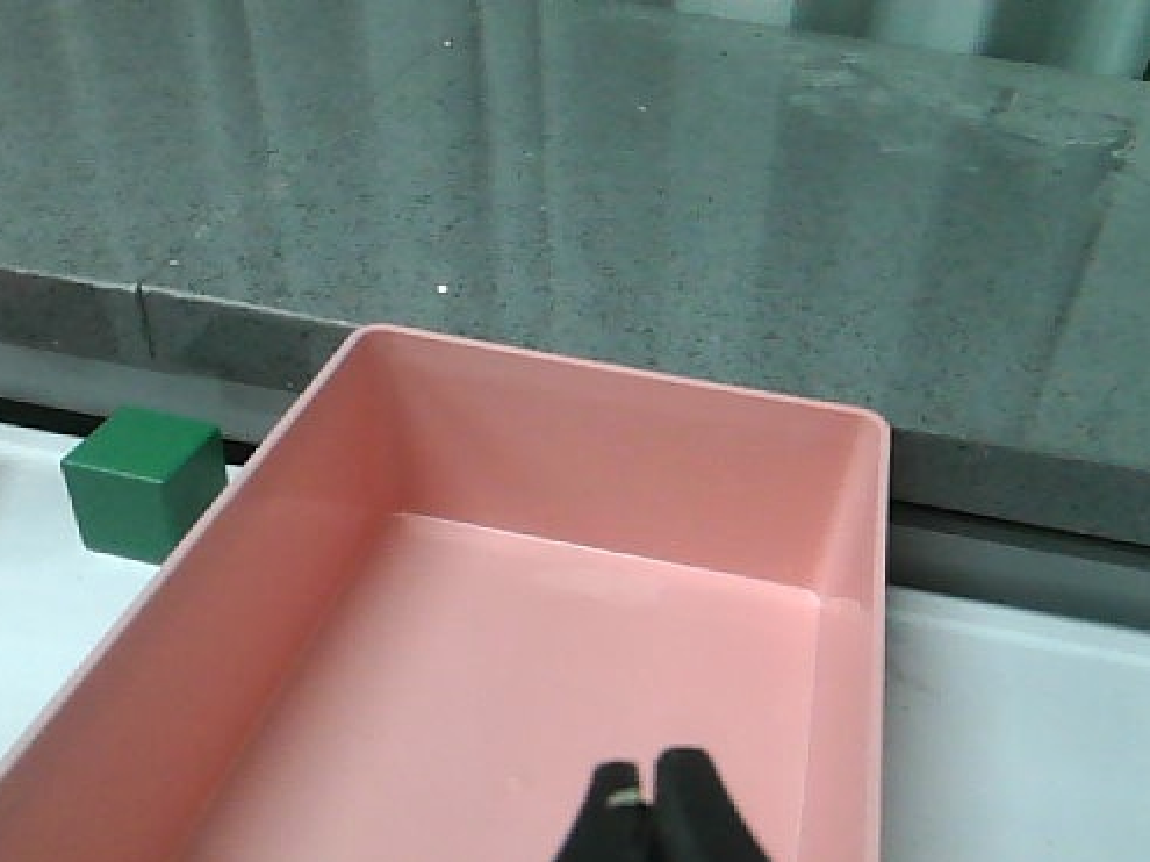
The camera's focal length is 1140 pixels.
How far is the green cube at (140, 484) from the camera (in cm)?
52.3
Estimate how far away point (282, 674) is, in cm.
46.6
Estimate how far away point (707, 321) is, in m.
0.564
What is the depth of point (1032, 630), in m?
0.554
